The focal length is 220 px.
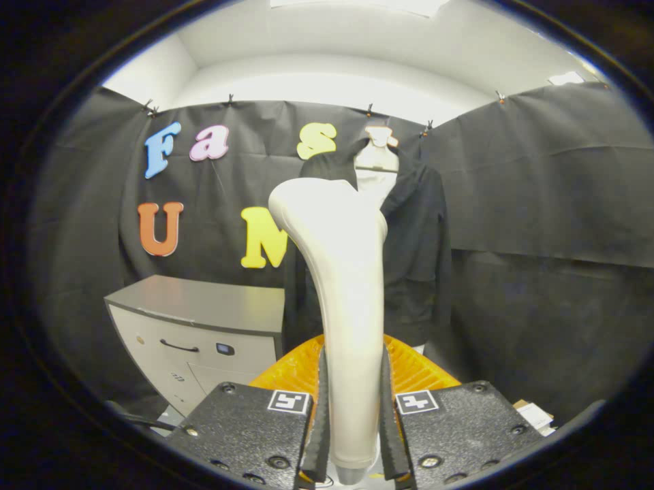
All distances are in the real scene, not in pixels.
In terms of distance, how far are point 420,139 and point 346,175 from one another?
2.956 ft

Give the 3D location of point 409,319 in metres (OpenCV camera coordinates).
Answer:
(0.215, 0.231, 0.529)

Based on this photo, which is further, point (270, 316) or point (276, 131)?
point (276, 131)

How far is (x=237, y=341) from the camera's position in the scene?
42.0 cm

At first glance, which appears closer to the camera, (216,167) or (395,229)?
(395,229)

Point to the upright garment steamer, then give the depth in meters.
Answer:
(343, 272), 0.121 meters

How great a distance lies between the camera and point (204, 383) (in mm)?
409

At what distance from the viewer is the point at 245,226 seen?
96.8cm

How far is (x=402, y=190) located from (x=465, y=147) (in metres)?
0.579

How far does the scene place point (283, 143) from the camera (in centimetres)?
95.4

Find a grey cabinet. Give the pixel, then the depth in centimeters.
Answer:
(203, 327), 40.8 centimeters

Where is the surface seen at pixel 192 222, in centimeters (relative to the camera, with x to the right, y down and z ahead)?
(-66.1, -12.4, 91.4)

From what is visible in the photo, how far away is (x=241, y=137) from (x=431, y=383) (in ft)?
3.890

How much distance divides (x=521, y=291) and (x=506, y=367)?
0.350 metres

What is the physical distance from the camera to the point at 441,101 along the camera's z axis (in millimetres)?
1092

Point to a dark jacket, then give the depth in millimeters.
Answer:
(417, 252), 552 millimeters

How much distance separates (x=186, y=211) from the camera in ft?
2.956

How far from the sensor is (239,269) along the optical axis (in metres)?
0.988

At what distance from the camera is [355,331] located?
10.7 centimetres

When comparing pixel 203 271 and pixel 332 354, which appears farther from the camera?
pixel 203 271
